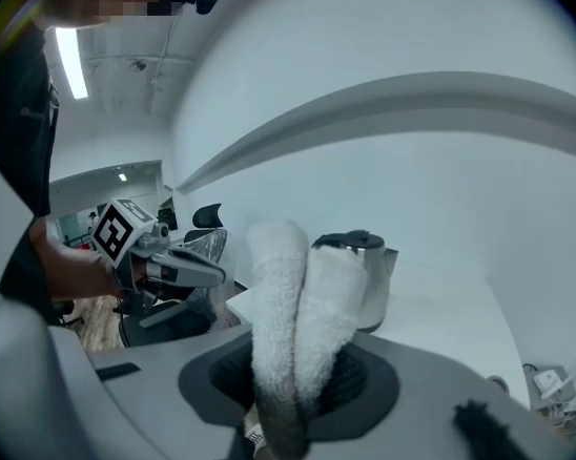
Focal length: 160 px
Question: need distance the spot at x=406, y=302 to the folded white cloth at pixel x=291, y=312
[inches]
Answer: roughly 18.2 in

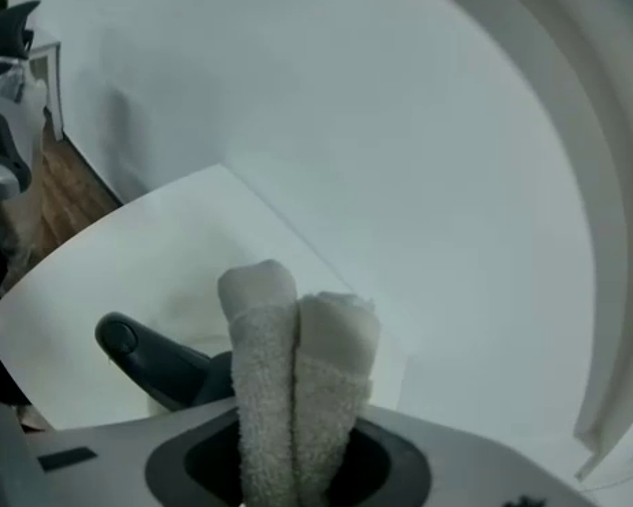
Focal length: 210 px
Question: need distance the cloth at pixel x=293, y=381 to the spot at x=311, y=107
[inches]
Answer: roughly 17.1 in

